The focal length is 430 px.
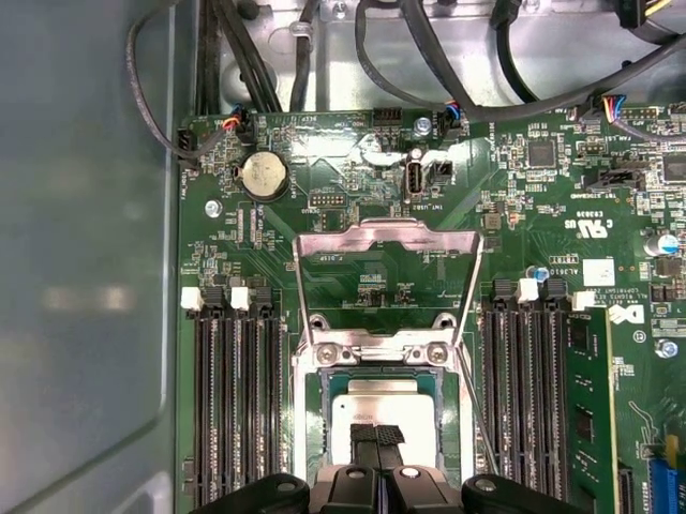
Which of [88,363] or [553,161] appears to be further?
[553,161]

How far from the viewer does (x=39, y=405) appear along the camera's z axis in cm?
11.1

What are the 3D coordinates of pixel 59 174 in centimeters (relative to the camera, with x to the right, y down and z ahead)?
(-8.1, -2.5, 12.0)

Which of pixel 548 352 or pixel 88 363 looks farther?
pixel 548 352

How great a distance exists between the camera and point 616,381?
17.9 cm

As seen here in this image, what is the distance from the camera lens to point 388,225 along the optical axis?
0.128 meters

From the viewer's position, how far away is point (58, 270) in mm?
119

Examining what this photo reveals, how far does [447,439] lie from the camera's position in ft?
0.585

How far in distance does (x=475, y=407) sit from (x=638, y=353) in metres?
0.074

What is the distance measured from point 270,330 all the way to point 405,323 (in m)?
0.059

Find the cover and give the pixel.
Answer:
(385, 236)

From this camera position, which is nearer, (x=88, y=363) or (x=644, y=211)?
(x=88, y=363)

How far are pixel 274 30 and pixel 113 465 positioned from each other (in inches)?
8.11

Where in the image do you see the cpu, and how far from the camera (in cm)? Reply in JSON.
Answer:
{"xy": [381, 412], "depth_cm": 17.2}

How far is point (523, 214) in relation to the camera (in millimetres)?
185

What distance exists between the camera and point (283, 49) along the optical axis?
21.4 centimetres

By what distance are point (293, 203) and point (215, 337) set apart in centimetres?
6.8

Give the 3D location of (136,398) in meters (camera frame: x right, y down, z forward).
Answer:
(-0.078, 0.052, 0.160)

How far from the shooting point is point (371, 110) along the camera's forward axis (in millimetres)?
192
